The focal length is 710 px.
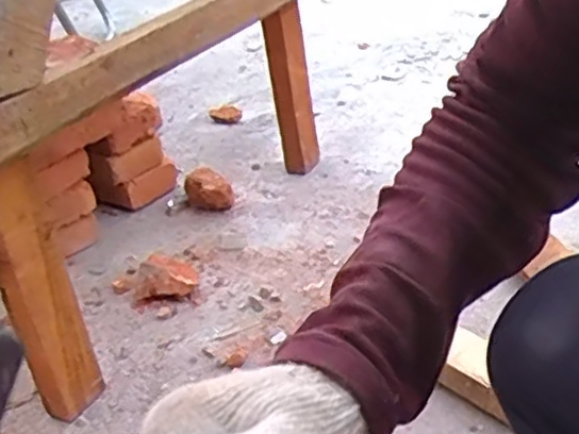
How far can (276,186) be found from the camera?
1147mm

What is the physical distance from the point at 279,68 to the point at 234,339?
0.46 meters

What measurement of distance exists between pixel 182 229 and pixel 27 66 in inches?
18.63

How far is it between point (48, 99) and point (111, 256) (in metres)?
0.41

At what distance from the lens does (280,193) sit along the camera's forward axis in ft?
3.68

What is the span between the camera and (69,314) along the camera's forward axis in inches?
28.58

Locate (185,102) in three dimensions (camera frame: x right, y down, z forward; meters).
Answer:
(-0.220, -0.242, 1.507)

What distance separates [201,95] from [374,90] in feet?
1.24

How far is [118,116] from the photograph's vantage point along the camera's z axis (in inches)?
41.11

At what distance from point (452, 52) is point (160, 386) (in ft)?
3.43

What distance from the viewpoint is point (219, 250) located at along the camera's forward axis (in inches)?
39.12

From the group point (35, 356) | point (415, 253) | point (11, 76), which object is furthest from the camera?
point (35, 356)

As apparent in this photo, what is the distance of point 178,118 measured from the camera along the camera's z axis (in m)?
1.45

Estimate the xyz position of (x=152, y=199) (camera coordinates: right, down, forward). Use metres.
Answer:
(-0.219, -0.028, 1.136)

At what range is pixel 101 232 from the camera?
3.483 feet

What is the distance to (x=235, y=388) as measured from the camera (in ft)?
0.96

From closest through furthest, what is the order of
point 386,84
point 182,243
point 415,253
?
point 415,253 → point 182,243 → point 386,84

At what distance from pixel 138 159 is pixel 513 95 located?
814mm

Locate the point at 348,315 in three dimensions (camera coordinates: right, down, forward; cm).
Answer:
(2.8, 4.7, 34.0)

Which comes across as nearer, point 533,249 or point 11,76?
point 533,249

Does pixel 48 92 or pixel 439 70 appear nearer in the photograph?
pixel 48 92

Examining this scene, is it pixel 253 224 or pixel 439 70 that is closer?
pixel 253 224

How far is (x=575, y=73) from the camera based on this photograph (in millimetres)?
346
